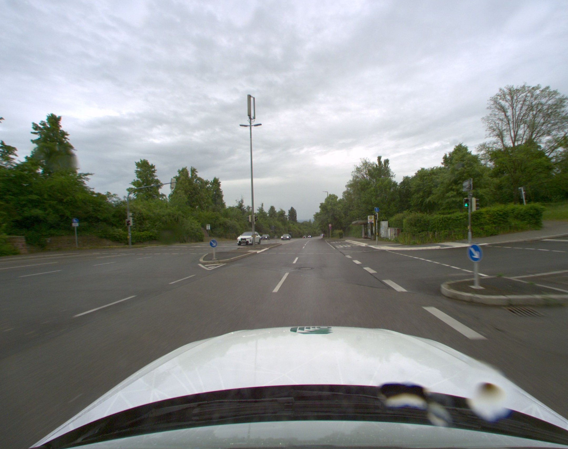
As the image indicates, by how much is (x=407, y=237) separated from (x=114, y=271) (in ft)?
66.6

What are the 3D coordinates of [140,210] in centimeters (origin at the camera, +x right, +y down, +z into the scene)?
(-1709, -170, 3269)

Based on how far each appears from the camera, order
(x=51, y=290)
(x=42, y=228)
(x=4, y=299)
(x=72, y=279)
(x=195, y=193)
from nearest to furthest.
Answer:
(x=4, y=299)
(x=51, y=290)
(x=72, y=279)
(x=42, y=228)
(x=195, y=193)

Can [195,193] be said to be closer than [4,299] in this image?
No

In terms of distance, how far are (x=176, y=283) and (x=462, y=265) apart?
10.0 metres

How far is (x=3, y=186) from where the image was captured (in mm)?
22910

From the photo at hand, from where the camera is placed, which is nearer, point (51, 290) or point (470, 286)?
point (470, 286)

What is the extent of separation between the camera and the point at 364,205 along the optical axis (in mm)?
33258

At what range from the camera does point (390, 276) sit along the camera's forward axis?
8151 mm

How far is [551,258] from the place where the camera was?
27.8 feet

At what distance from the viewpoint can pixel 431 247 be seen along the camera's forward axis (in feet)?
52.2

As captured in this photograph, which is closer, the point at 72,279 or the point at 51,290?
the point at 51,290

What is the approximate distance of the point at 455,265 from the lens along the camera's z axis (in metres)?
9.10

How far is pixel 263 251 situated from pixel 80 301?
15263 mm

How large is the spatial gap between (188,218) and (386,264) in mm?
35698

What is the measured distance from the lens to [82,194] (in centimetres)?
2691

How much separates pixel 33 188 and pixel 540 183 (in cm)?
4919

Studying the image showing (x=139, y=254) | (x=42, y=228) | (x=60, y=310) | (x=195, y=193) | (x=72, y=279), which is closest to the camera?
(x=60, y=310)

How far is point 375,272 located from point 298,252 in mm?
10807

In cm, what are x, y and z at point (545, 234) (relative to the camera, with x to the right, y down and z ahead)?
(1633, 61, 1431)

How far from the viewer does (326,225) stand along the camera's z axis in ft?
220

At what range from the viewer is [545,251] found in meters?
9.87

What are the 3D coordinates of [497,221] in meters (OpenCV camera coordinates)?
(15.33, -0.20, 16.82)
